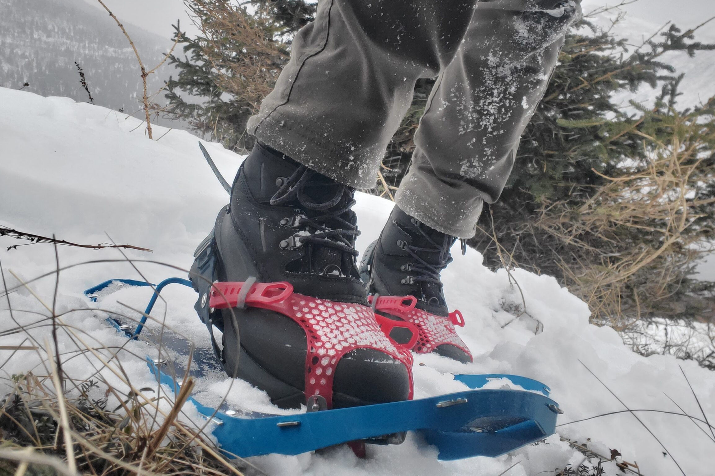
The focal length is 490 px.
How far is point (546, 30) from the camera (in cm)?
56.8
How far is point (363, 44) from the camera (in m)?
0.448
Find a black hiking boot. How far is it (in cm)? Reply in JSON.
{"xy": [302, 257], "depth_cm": 47.2}
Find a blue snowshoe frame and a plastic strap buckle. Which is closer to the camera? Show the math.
Blue snowshoe frame: at (346, 424), depth ≈ 33.9 cm
Plastic strap buckle: at (248, 293), depth ≈ 44.7 cm
Comparison: 33.9 < 44.7
Closer to the camera: blue snowshoe frame
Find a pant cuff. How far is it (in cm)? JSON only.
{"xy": [320, 152], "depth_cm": 46.7}
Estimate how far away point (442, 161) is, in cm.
62.4
